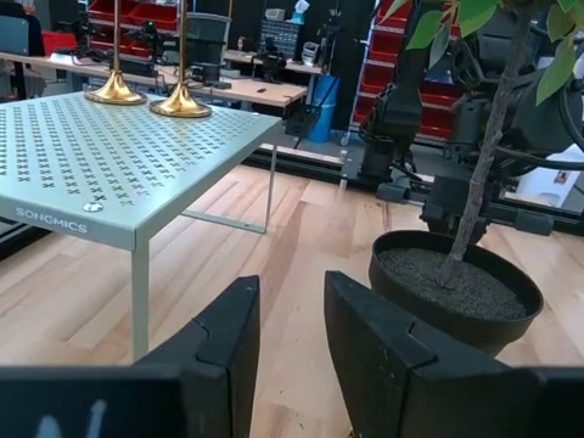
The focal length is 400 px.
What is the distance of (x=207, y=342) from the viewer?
65 millimetres

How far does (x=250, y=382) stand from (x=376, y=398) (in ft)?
0.09

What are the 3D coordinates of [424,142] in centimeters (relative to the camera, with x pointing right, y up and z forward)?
(136.2, 79.1, 422.4)

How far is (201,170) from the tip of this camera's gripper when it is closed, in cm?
16.7

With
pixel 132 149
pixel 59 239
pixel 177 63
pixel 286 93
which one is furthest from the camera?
pixel 177 63

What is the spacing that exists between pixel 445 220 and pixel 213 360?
1.433ft

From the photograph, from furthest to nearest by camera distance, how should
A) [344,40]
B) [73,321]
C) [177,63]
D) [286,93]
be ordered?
[344,40], [177,63], [286,93], [73,321]

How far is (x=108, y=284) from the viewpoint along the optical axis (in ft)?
1.21

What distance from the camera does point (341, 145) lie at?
175.32 inches

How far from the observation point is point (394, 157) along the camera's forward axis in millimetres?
738

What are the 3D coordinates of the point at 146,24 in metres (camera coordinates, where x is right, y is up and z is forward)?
(-0.937, 1.251, 2.461)

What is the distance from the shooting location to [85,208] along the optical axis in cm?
18.2

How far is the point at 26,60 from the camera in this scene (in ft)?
6.74

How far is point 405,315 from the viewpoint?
0.08 meters

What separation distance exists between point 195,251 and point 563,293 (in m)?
0.45

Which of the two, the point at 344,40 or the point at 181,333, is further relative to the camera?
the point at 344,40

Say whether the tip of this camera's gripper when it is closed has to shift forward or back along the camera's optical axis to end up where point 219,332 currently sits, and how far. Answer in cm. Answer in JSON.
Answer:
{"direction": "back", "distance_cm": 4.1}

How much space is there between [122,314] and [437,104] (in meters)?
4.29

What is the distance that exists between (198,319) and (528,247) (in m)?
0.66

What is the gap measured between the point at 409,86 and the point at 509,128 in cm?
31.2

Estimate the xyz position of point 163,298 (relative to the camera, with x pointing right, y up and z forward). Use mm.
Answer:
(-122, -75, 363)

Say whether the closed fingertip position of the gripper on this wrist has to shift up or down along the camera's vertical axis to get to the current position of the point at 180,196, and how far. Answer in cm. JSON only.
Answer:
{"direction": "up", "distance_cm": 3.3}

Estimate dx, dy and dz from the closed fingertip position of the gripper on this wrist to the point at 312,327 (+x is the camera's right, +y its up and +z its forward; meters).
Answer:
(0.017, -0.081, 0.257)

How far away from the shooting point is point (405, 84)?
663mm

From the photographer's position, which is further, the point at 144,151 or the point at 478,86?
the point at 478,86

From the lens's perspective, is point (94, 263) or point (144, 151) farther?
point (94, 263)

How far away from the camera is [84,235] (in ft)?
0.59
